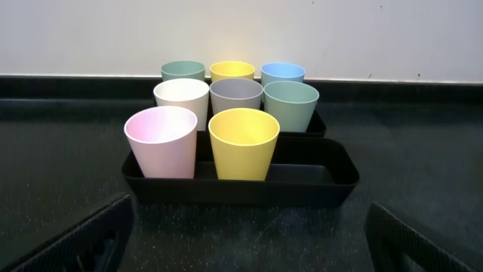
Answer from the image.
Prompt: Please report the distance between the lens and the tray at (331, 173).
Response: About 32.0cm.

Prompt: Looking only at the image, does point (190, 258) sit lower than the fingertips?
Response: Yes.

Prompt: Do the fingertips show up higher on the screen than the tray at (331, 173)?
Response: No.

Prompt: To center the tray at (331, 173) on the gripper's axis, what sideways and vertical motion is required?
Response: Right by 11.2cm; down by 11.2cm.

